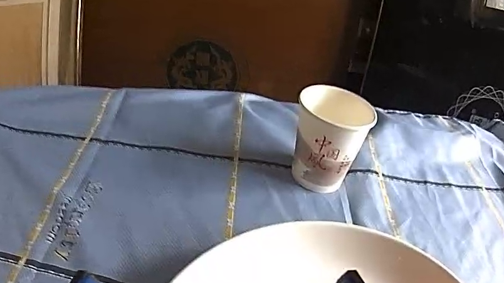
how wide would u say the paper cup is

Probably around 2.4 inches.

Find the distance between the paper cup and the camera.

12.4 inches, roughly.

